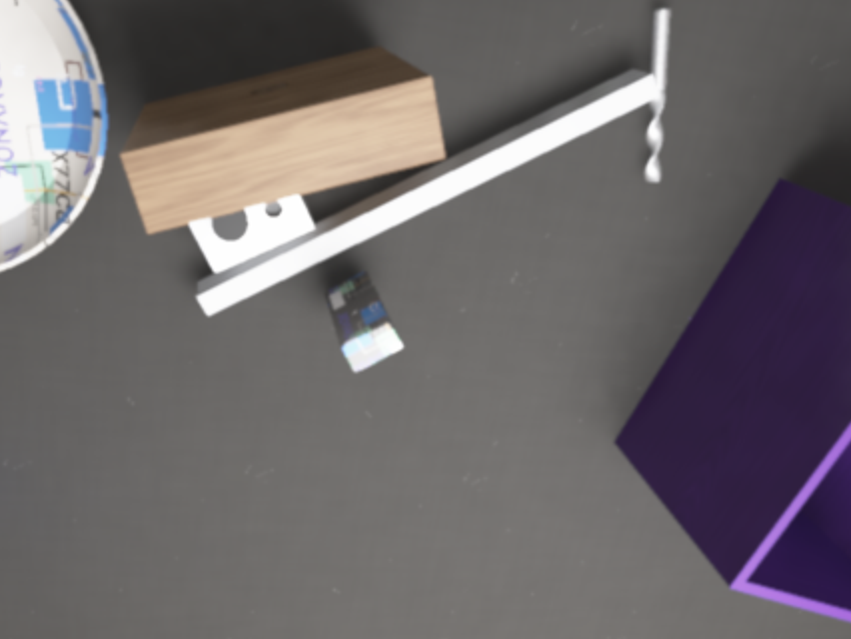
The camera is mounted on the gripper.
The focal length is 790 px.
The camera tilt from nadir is 29°.
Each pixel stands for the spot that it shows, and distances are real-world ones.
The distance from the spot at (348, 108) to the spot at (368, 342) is 140 millimetres.
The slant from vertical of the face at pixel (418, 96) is 90°.
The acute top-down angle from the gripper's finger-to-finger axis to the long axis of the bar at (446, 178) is 26°.
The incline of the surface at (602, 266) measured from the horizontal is 0°.
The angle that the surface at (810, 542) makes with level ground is 90°.
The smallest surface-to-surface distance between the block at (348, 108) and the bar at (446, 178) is 42 millimetres.
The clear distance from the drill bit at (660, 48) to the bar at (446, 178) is 4 millimetres.
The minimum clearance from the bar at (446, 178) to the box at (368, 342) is 28 millimetres.
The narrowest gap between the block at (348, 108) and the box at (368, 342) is 93 millimetres.
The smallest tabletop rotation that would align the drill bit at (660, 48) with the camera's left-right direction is 86°.
